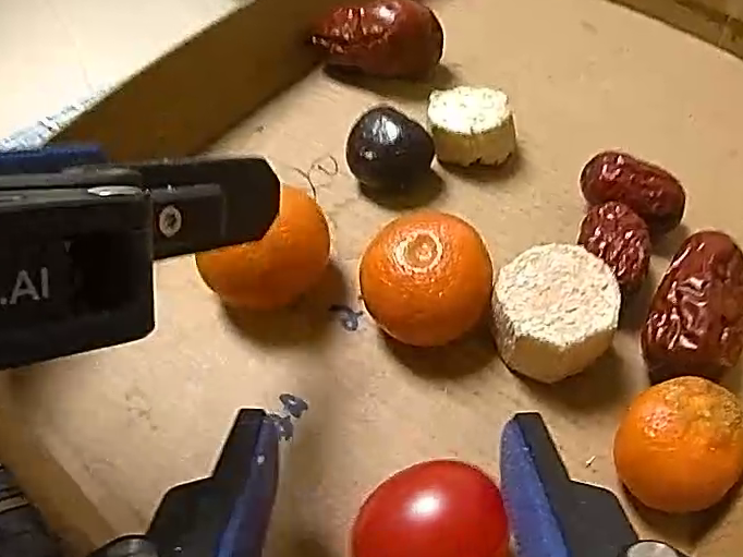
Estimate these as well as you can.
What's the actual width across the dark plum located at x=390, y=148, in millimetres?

Around 25 millimetres, I'd say.

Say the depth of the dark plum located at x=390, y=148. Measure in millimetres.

Its depth is about 195 millimetres.

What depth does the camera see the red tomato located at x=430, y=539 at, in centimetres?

Around 11.1 centimetres.

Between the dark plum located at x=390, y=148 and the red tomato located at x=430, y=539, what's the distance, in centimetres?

~11.6 centimetres

